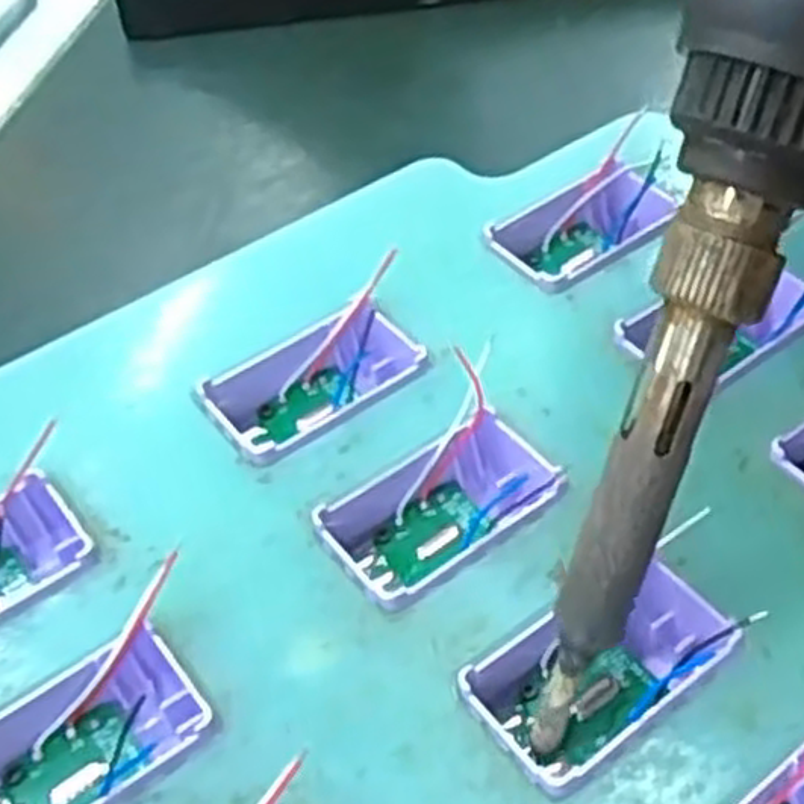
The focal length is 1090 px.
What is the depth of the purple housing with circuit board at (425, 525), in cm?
15.3
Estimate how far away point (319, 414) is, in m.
0.165
